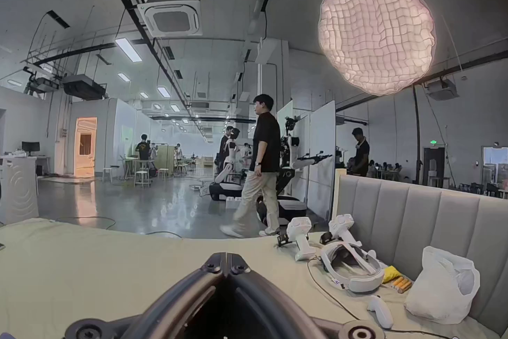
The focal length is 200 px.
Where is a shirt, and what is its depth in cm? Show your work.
Position in the image: (266, 132)
Opposite edges: (264, 172), (269, 112)
Apparent span = sqrt((269 - 264)^2 + (172 - 112)^2) = 60 px
True span: about 70.3 cm
Distance from the camera = focal length * true span / apparent span = 200 * 70.3 / 60 = 234.3 cm
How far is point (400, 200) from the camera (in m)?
0.584
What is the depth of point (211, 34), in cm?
532.1
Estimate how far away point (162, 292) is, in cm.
52.0
